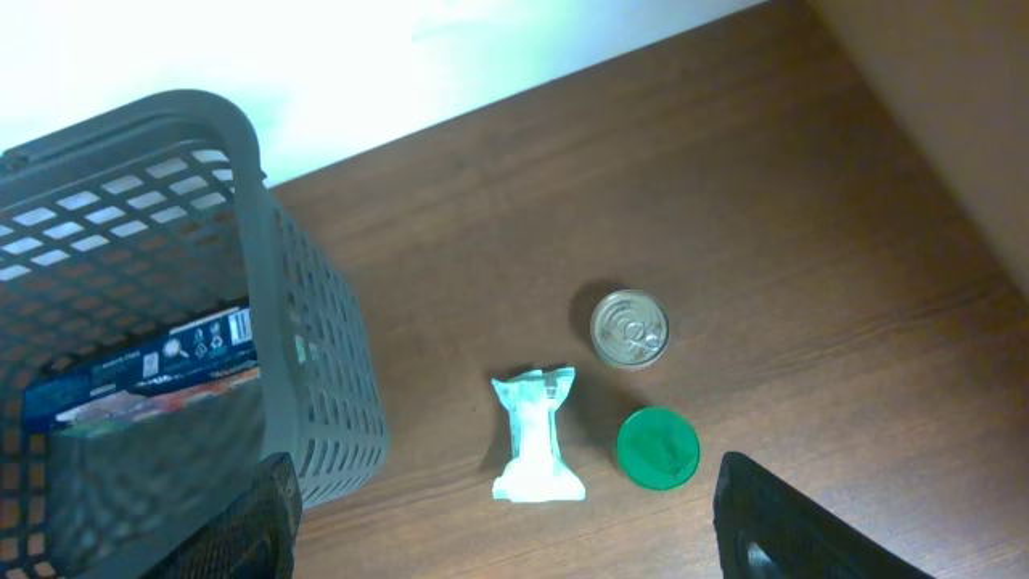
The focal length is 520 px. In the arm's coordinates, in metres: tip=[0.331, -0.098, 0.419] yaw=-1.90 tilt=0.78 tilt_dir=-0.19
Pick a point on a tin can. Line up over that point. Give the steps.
Tin can: pixel (631, 320)
Spot straight below the gripper: (570, 476)
Gap right in the picture ~ 0.063 m
Gap up in the picture ~ 0.142 m
Picture right, in the arm's axes = (cos(yaw), sin(yaw)) = (cos(-1.90), sin(-1.90)) = (-0.323, -0.946)
Picture up, in the arm's axes = (-sin(yaw), cos(yaw)) = (0.946, -0.323)
Move = gap right * picture right + gap up * picture up = 0.063 * (-0.323, -0.946) + 0.142 * (0.946, -0.323) = (0.114, -0.105) m
New position = tip + move = (0.331, -0.098) + (0.114, -0.105) = (0.445, -0.203) m
Length of the move = sqrt(0.114**2 + (-0.105)**2) = 0.155 m
Lined up to begin with (within 0.02 m)? 0.155 >= 0.02, so no
